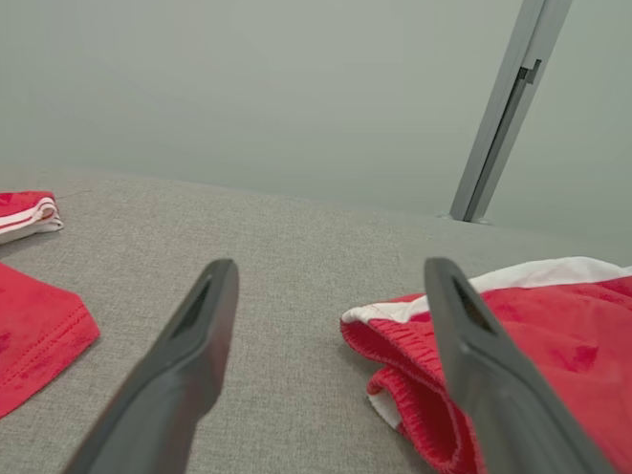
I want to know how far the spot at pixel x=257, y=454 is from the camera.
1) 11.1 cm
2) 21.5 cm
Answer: 2
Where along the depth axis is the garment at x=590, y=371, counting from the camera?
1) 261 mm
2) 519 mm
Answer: 1
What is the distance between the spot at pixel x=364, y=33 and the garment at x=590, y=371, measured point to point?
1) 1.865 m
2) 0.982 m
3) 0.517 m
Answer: 3
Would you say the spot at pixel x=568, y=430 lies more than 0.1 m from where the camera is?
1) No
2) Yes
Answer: 1
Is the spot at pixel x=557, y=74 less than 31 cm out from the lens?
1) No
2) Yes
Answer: 1
